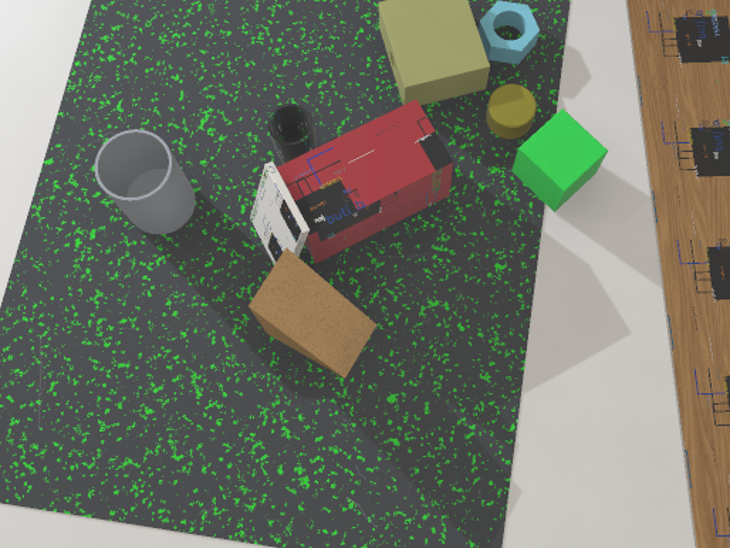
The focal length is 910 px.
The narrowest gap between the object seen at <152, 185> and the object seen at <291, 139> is 0.063 m.
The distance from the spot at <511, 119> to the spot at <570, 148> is 0.052 m.
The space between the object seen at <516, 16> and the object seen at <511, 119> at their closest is 0.027 m.
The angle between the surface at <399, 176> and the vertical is 90°.
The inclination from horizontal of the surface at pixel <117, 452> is 0°.
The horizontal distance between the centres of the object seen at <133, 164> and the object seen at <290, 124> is 0.102 m.
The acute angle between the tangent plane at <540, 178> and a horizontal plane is 89°.
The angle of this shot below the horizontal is 74°.
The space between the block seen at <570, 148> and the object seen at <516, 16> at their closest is 0.061 m.
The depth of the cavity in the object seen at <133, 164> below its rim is 0.061 m.
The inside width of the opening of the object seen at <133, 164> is 0.044 m.
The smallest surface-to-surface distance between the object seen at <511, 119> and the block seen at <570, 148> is 0.014 m.
